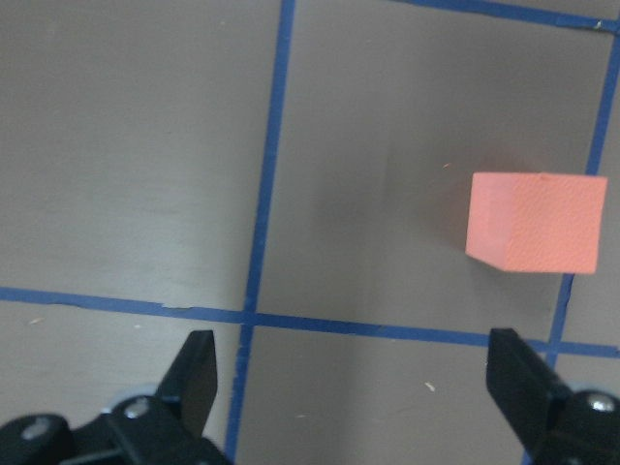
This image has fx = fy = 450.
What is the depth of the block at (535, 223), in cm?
28.2
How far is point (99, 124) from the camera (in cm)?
31.6
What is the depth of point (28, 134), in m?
0.31
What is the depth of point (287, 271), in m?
0.34
